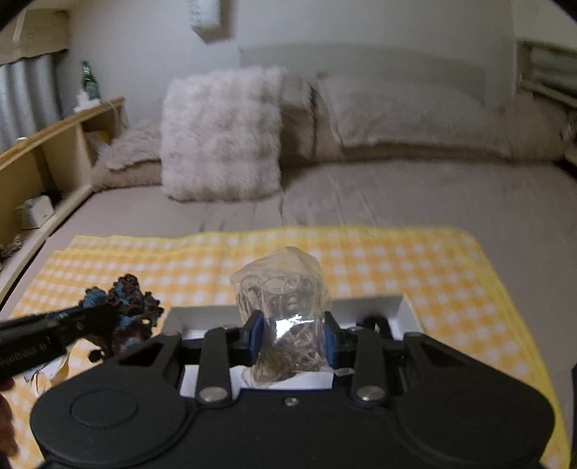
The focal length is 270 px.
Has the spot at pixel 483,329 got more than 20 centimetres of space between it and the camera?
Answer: Yes.
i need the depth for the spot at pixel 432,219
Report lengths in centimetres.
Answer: 53.1 centimetres.
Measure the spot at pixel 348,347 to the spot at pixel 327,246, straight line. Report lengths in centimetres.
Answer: 39.3 centimetres.
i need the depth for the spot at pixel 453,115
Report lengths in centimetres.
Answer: 72.0 centimetres.
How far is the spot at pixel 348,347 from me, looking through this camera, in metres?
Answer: 0.092 metres.
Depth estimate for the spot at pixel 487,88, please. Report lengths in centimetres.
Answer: 90.0 centimetres.
